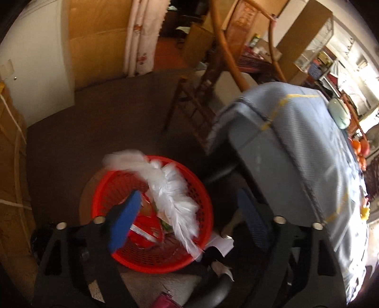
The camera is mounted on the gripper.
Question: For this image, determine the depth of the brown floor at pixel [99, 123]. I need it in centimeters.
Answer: Approx. 86.1 centimeters.

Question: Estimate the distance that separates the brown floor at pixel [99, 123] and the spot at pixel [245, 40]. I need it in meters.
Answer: Approx. 1.065 meters.

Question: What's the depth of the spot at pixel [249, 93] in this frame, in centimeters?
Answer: Approx. 16.4 centimeters.

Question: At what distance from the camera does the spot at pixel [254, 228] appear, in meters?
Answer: Approx. 0.075 meters.

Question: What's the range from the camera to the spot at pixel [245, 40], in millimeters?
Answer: Approx. 598 millimeters.

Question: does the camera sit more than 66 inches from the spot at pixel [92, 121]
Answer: No.

